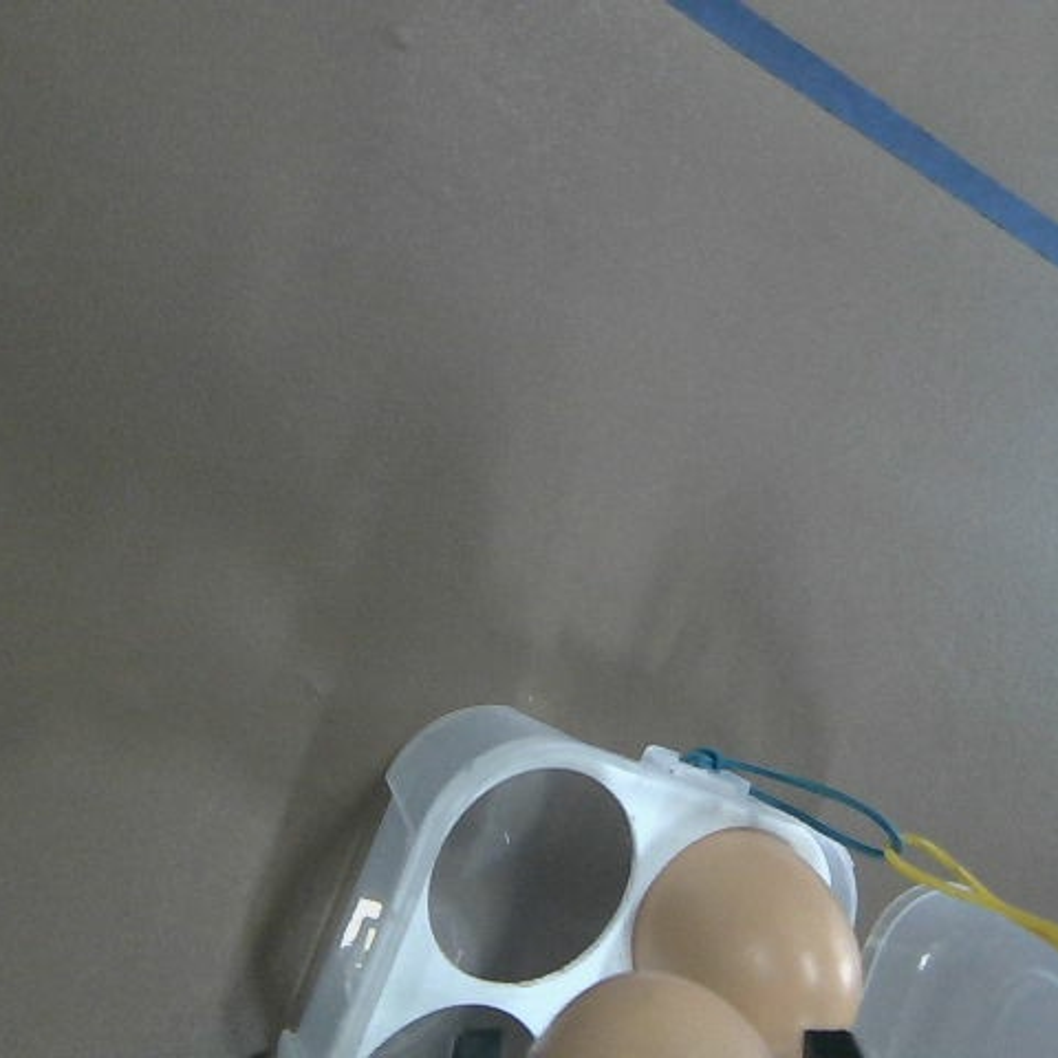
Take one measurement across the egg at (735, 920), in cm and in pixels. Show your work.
True size ≈ 4.2 cm
Endpoints: (662, 875), (859, 997)
Size in the image = √((859 − 662)² + (997 − 875)²) = 232 px
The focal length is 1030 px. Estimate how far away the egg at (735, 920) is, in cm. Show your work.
Depth = focal length × true size ÷ size in the image = 1030 × 4.2 ÷ 232 = 18.6 cm
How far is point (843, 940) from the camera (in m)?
0.192
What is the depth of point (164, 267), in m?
0.187
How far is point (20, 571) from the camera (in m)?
0.181
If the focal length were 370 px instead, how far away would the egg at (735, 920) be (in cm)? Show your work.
Depth = focal length × true size ÷ size in the image = 370 × 4.2 ÷ 232 = 6.7 cm
